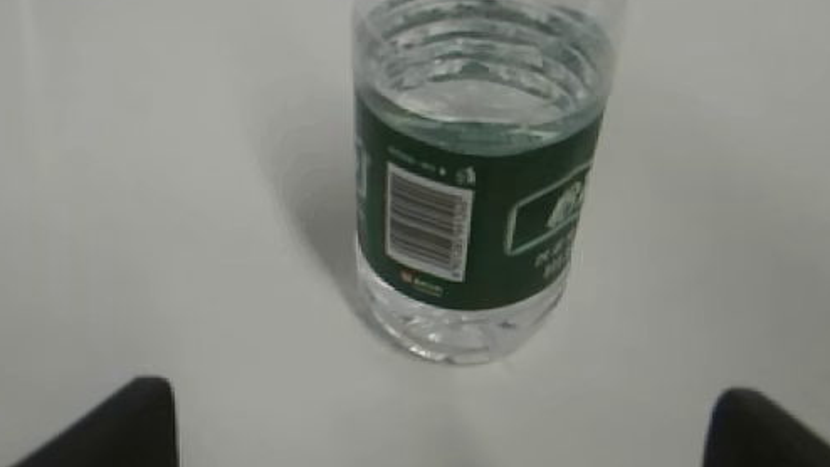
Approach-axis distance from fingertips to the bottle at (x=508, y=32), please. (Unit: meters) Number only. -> 0.075
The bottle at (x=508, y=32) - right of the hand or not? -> yep
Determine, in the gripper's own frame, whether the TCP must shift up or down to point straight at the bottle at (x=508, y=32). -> up
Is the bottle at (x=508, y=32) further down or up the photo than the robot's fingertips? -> up
